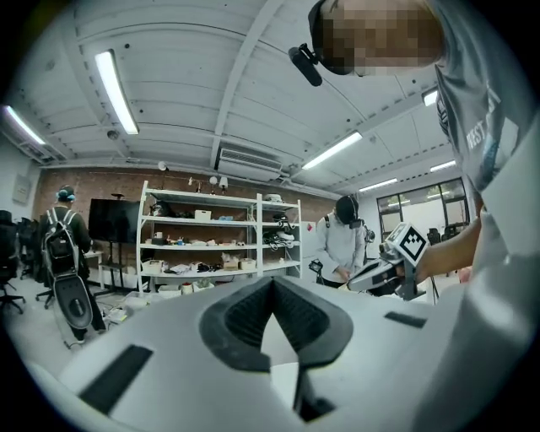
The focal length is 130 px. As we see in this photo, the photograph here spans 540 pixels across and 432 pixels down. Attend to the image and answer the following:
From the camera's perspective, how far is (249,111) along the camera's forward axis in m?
1.455

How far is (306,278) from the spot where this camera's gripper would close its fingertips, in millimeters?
3033

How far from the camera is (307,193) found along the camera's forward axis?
154.94 inches

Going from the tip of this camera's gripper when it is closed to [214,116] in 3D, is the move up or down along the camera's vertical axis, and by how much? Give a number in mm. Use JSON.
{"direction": "up", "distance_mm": 1465}

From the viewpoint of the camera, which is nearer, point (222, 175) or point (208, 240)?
point (208, 240)

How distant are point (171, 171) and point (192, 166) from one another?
19.89 inches

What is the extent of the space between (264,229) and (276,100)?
2.343 m

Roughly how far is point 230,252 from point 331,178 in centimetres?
345.1

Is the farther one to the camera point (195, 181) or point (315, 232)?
point (315, 232)

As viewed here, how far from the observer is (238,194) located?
2.887 m

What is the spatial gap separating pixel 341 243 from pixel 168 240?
7.305ft

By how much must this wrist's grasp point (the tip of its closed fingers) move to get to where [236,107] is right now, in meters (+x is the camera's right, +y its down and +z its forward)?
(-0.470, -1.465, 1.262)

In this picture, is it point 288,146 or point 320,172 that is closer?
point 288,146

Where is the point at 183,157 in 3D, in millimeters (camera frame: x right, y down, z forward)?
(-1963, -1269, 2387)

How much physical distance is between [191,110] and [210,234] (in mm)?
2158

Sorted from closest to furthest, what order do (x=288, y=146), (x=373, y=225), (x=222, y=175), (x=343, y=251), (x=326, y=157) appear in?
(x=343, y=251) → (x=326, y=157) → (x=288, y=146) → (x=222, y=175) → (x=373, y=225)

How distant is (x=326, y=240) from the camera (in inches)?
42.57

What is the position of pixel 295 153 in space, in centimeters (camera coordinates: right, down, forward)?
(49.0, -124.5, 243.7)

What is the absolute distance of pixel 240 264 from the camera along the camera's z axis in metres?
2.078

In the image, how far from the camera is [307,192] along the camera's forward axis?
381.4cm

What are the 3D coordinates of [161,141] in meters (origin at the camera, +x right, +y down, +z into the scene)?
(-2.076, -1.378, 1.775)

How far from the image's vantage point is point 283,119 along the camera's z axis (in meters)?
1.602

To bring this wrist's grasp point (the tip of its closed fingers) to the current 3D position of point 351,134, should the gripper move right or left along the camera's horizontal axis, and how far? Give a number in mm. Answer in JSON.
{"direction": "right", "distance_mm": 1070}

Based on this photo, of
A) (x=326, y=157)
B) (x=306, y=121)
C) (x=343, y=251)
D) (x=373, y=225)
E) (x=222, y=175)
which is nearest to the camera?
(x=343, y=251)

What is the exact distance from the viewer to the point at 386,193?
12.642 feet

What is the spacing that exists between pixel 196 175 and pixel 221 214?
105.9 centimetres

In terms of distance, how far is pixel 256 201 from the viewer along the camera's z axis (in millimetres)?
2304
